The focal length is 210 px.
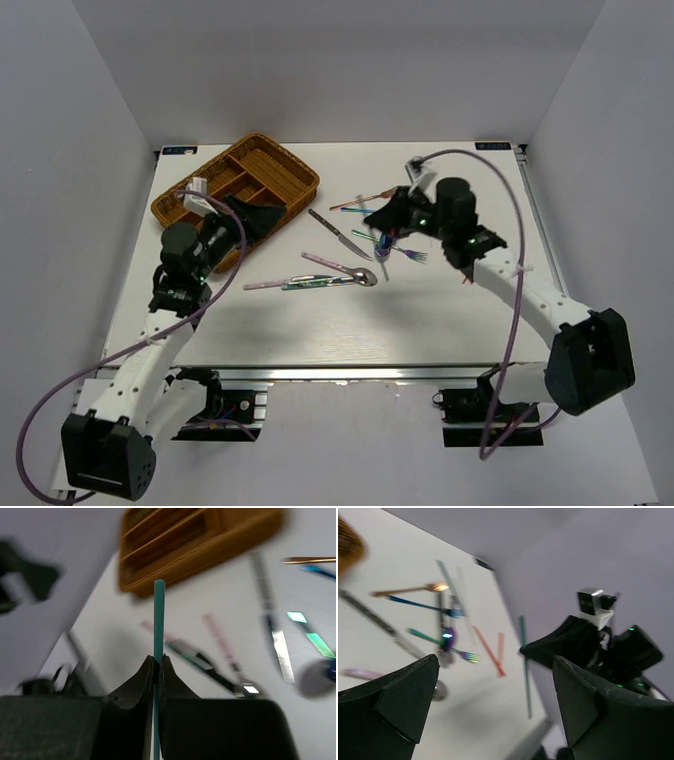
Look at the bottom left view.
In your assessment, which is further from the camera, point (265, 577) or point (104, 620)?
point (104, 620)

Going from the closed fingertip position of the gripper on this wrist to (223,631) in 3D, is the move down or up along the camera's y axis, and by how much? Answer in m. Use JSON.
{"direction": "up", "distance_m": 0.026}

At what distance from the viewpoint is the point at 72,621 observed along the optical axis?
76.8 cm

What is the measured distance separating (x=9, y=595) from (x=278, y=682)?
0.400m

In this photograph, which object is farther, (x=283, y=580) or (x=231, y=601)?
(x=231, y=601)

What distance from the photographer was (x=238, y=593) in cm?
37.8

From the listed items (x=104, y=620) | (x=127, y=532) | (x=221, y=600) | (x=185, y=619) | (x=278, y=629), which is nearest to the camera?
(x=278, y=629)

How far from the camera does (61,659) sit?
713 mm

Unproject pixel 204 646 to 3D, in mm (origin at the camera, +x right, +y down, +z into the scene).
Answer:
(68, 16, 392)

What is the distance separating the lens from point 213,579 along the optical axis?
1.381 ft

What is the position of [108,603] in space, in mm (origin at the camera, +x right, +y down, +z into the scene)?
(-185, -105, 637)

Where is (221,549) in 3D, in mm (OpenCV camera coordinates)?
(97, -161, 374)

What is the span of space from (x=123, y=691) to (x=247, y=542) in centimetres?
37.4

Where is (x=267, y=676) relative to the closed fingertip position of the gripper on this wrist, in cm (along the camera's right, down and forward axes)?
(15.7, 4.4, 16.2)

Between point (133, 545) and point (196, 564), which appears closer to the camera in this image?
point (196, 564)

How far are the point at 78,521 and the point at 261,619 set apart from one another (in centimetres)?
60.2

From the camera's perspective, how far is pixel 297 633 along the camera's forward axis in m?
0.302

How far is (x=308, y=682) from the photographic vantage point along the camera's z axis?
0.911 ft

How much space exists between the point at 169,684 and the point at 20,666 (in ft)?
2.774

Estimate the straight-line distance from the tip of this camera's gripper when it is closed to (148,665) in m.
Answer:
0.030

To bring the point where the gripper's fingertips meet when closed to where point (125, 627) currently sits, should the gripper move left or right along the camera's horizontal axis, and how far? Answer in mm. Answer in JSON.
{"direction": "left", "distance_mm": 109}

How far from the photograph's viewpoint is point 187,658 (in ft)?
1.328

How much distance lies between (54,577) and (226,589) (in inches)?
11.47

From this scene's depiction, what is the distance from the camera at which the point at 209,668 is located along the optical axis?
1.216 feet

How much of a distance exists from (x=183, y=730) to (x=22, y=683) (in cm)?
55.8

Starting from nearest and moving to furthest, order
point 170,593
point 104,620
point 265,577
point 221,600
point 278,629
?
point 278,629 < point 265,577 < point 221,600 < point 170,593 < point 104,620

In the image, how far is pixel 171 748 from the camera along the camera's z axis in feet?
0.096
